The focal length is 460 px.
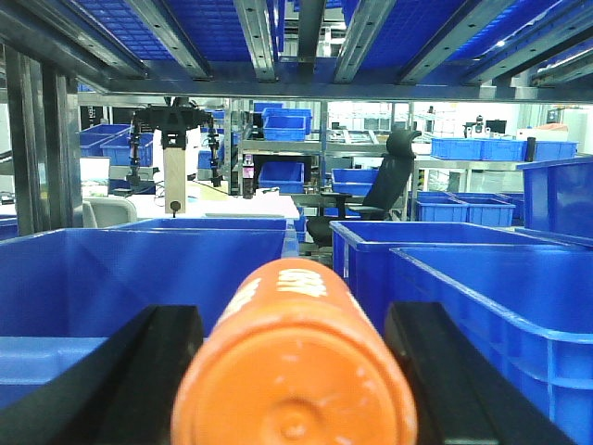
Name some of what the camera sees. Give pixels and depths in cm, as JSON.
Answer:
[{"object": "orange cylinder", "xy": [295, 380], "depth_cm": 8.0}]

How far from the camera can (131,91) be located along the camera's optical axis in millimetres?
1007

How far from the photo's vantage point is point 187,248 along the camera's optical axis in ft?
2.199

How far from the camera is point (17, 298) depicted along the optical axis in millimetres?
551

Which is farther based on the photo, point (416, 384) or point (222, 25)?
point (222, 25)

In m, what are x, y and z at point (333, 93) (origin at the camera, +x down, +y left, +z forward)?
(-0.244, -0.103, 1.024)

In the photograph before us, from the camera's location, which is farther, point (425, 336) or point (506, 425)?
point (425, 336)

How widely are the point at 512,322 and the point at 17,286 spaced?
1.754ft

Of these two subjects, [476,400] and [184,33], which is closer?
[476,400]

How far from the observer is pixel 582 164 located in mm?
879

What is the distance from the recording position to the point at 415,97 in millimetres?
1019

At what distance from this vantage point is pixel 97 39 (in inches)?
31.16

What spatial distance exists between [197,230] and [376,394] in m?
0.610

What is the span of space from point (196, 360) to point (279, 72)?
973mm

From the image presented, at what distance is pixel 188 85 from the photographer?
1012 mm

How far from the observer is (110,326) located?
26.79 inches

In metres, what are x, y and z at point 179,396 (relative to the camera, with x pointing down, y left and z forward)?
(0.035, 0.019, 0.082)

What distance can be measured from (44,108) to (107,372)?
91.1cm
